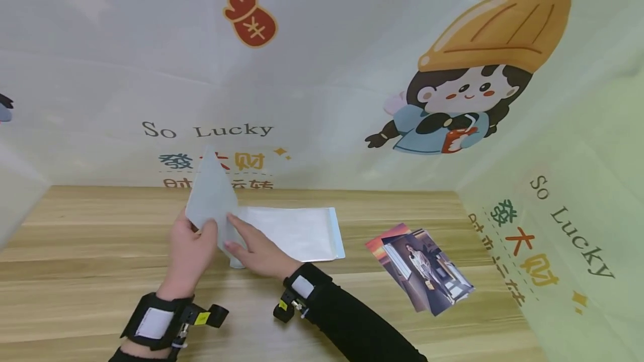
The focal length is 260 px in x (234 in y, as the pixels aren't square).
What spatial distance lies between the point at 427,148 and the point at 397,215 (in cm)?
20.7

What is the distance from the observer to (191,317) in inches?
12.70

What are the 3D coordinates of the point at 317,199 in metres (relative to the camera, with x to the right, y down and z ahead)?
(-0.031, 0.056, 0.672)

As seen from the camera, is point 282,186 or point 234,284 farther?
point 282,186

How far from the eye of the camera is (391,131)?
19.83 inches

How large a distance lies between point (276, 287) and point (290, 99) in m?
0.385

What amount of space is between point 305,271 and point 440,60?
415 mm

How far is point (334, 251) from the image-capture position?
562 millimetres

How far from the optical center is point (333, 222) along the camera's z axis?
615 millimetres

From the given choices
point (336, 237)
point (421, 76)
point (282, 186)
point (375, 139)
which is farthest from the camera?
point (282, 186)

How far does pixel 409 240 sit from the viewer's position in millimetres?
621

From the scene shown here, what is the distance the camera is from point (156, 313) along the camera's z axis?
0.300 m

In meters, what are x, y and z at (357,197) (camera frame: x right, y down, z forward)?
(0.074, 0.053, 0.697)

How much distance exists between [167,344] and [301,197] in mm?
415

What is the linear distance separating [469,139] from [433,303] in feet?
1.278

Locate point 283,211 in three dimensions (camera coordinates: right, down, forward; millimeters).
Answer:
(-105, 79, 589)

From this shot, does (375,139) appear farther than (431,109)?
Yes

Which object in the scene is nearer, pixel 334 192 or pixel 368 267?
pixel 368 267

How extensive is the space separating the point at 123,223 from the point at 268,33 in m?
0.581

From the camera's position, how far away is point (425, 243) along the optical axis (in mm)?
621

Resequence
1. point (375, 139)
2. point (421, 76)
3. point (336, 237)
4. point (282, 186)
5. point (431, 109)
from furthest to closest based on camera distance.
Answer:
point (282, 186)
point (336, 237)
point (375, 139)
point (431, 109)
point (421, 76)

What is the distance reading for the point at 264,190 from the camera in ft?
2.169

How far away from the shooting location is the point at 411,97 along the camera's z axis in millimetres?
438
